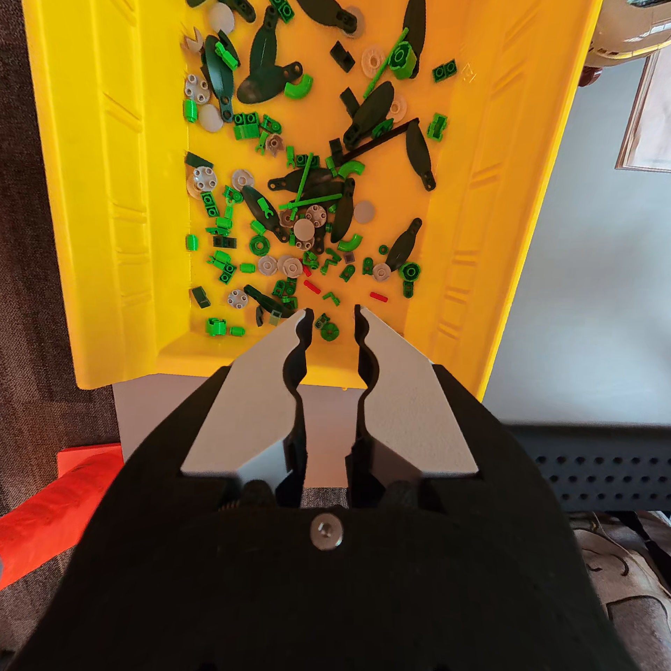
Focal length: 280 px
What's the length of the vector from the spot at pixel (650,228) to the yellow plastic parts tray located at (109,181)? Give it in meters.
Roughly 0.403 m.
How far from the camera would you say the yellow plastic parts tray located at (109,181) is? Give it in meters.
Maybe 0.139 m.
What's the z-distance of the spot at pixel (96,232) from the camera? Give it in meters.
I'd say 0.135 m.
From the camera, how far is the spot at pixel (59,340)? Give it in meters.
Roughly 0.913 m from the viewpoint.
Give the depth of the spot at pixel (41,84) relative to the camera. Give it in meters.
Approximately 0.106 m.
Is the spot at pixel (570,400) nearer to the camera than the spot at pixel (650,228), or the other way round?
The spot at pixel (650,228) is closest.
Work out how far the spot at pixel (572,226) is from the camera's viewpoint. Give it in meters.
About 0.242 m.
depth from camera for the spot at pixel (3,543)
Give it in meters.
Close to 0.640 m.
